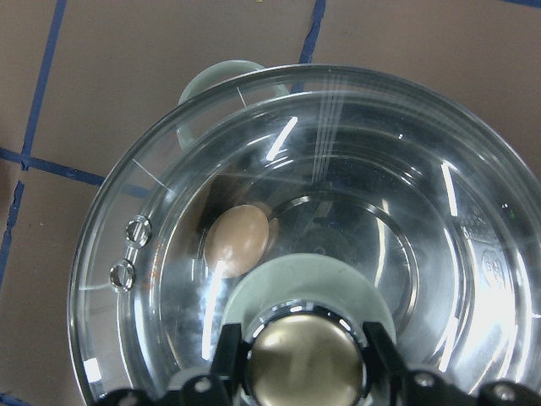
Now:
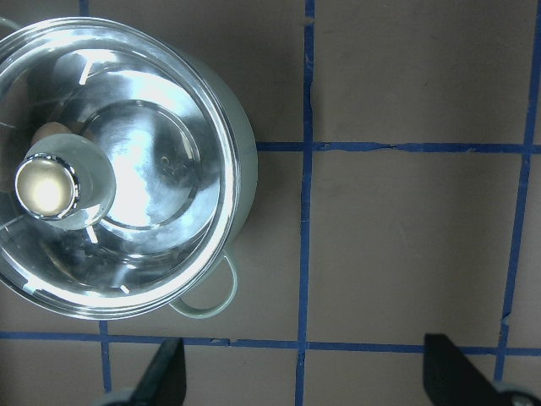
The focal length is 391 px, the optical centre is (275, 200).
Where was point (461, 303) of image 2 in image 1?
out of view
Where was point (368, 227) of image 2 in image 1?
out of view
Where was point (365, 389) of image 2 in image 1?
out of view
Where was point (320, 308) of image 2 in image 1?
out of view
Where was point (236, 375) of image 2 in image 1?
out of view
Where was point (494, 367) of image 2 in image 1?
out of view
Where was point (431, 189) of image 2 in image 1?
out of view
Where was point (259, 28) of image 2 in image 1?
[522, 143]
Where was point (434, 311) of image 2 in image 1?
out of view
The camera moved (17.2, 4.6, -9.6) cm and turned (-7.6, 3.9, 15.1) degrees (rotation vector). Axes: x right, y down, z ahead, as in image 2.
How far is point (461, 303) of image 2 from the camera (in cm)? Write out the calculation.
Match in image 1: out of view, so can't triangulate
Depth: about 45.2 cm
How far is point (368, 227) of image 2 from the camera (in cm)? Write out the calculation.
Match in image 1: out of view, so can't triangulate
Depth: about 44.2 cm
